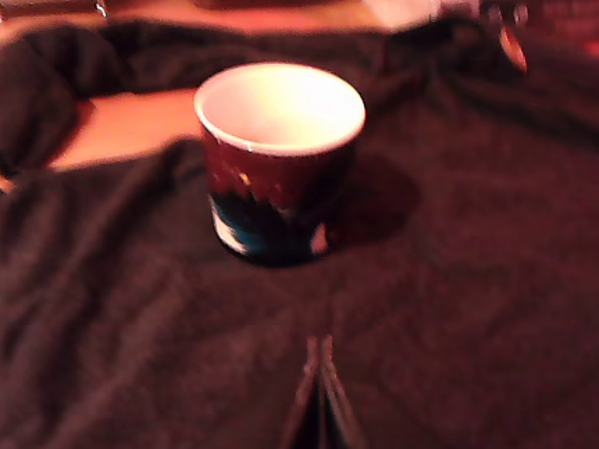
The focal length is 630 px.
Next, the distance between the cup at pixel <278, 159> and the surface at <439, 319>. A rough figure will do. Answer in a sentence.
The distance separating the cup at pixel <278, 159> and the surface at <439, 319> is roughly 11 cm.

Distance of the cup at pixel <278, 159> from the lens? A rough figure will do. Answer in a sentence.
The camera sees the cup at pixel <278, 159> at a depth of 27 cm.

What distance separates the surface at <569, 218> from the camera? A rough figure will do. Answer in a sentence.
The photo places the surface at <569, 218> at a depth of 37 cm.

Camera distance of the surface at <309, 77>? A rough figure will do. Answer in a sentence.
The distance from the camera to the surface at <309, 77> is 33 cm.

How much distance separates the camera from the surface at <275, 364>? A rough figure will do. Answer in a sentence.
The surface at <275, 364> appears at a camera distance of 27 cm.

Say the depth of the surface at <231, 174>. A rough figure will do. Answer in a sentence.
The surface at <231, 174> is at a depth of 29 cm.

Of the surface at <439, 319> and the surface at <10, 157>, is the latter farther from the camera? Answer yes or no.
yes

